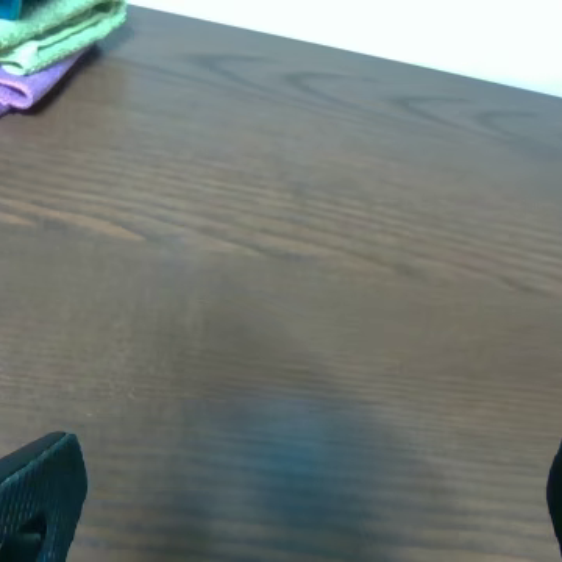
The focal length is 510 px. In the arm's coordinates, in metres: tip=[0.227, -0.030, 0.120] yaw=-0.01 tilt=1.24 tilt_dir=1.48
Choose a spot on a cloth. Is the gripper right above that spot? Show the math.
Cloth: at (61, 24)
Where the gripper would land: below the picture
Error right in the picture ~ -0.178 m
Error up in the picture ~ 0.368 m
Picture right, in the arm's axes = (cos(yaw), sin(yaw)) = (cos(-0.01), sin(-0.01)) = (1.000, -0.010)
Picture up, in the arm's axes = (-sin(yaw), cos(yaw)) = (0.010, 1.000)
Move = error right * picture right + error up * picture up = -0.178 * (1.000, -0.010) + 0.368 * (0.010, 1.000) = (-0.174, 0.370) m
Target = tip + move = (0.227, -0.030) + (-0.174, 0.370) = (0.053, 0.340) m
Distance to move = sqrt((-0.174)**2 + 0.370**2) = 0.409 m
Lined up (within 0.02 m)? 0.409 >= 0.02, so no
